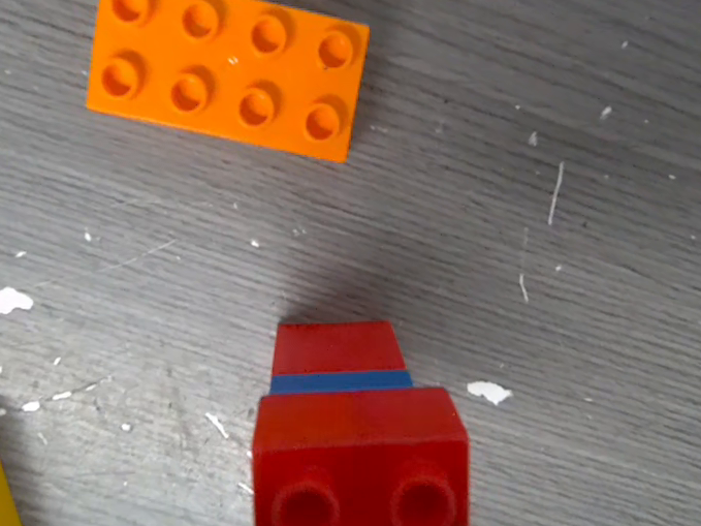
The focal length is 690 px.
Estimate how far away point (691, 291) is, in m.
0.194
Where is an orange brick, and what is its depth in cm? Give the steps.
Location: (213, 63)
Opposite edges: (95, 36), (357, 93)
Size in the image = √((357 − 95)² + (93 − 36)²) = 268 px
Real size ≈ 6.1 cm
Depth = focal length × real size / size in the image = 690 × 6.1 / 268 = 15.7 cm
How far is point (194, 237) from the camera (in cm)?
18.6
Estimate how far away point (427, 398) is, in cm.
11.0
